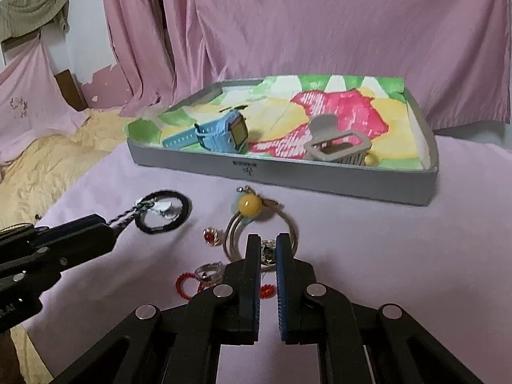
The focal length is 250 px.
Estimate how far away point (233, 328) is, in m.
0.07
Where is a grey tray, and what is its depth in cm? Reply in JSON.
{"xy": [411, 187], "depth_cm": 17.0}
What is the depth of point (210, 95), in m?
0.44
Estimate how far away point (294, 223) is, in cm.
18.9
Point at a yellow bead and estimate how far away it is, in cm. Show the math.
Pixel: (249, 205)
Edge pixels: (238, 201), (261, 209)
Apparent span = sqrt((261 - 238)^2 + (209 - 201)^2) = 24 px
True span: about 1.8 cm
Distance from the camera = focal length * true span / apparent span = 250 * 1.8 / 24 = 18.8 cm
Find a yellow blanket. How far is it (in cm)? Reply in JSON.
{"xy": [54, 161], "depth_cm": 106.2}
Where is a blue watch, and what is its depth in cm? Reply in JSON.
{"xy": [226, 134], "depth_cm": 25.1}
